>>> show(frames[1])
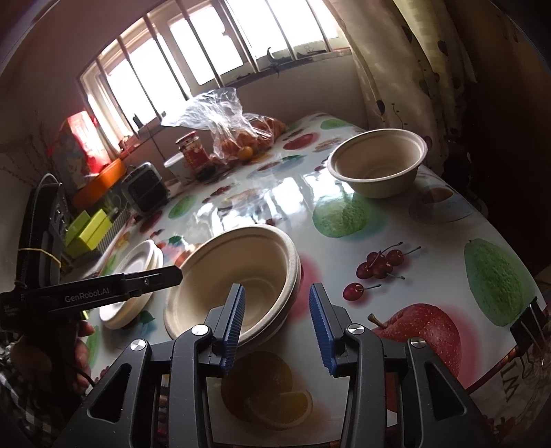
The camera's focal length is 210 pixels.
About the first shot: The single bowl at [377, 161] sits 0.266 meters from the camera.
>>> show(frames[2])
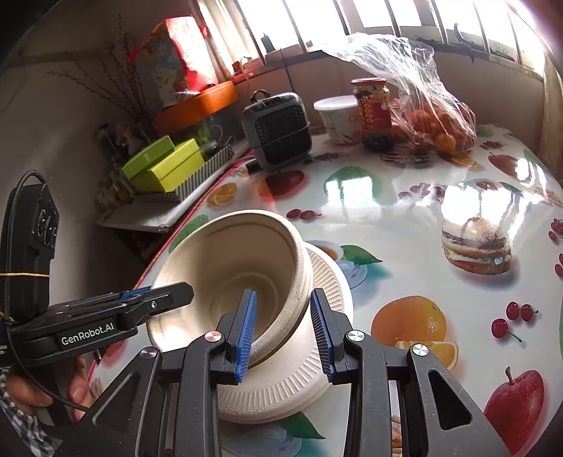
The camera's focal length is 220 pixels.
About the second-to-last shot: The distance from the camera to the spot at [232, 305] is 0.099 meters.
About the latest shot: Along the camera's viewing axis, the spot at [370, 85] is 0.261 meters out.
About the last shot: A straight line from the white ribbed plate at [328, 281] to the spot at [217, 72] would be 0.773 meters long.
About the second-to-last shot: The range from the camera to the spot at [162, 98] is 0.620 meters.
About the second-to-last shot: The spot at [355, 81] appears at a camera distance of 0.587 meters.
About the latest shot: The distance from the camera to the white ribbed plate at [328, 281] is 0.160 meters.
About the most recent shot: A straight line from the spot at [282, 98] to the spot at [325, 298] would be 0.345 meters long.
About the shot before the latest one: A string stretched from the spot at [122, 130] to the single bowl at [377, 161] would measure 1.069 meters.
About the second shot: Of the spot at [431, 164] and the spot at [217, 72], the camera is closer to the spot at [431, 164].
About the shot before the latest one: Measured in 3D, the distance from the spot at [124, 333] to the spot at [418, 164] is 0.439 meters.
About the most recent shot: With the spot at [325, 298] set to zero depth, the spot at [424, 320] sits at 0.030 meters.
